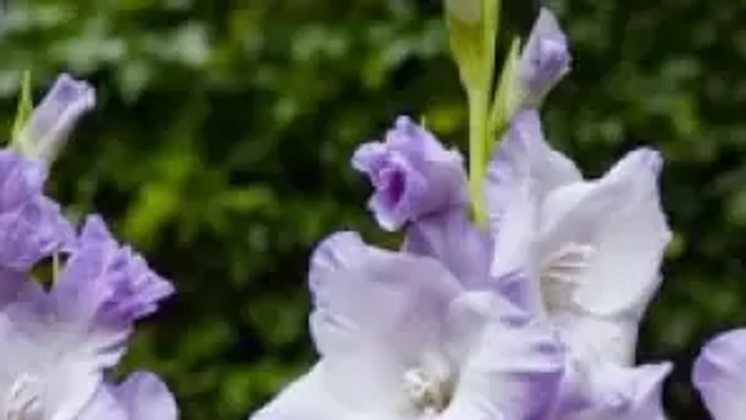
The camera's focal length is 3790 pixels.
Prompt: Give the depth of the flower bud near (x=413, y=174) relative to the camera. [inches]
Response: Maybe 49.1 in.

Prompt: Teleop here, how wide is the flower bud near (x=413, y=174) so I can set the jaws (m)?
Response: About 0.039 m, judging by the image.

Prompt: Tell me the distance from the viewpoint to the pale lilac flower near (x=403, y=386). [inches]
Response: Around 50.8 in.

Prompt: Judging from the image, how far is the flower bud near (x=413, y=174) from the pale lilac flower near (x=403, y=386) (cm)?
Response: Just about 8.0 cm.

